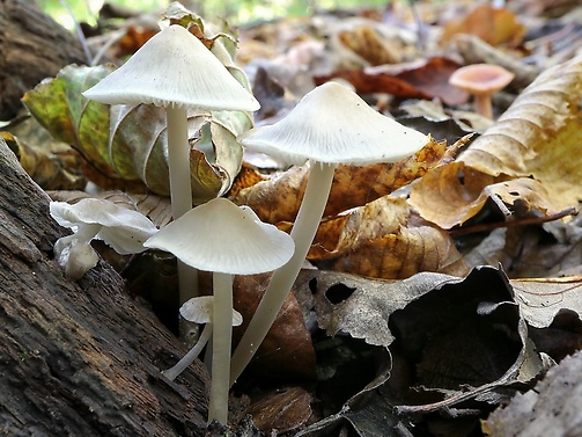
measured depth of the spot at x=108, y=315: 6.7 inches.
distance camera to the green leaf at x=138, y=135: 8.0 inches.
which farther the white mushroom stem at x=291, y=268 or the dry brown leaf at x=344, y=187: The dry brown leaf.
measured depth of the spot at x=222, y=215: 6.4 inches.
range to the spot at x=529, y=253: 8.9 inches.
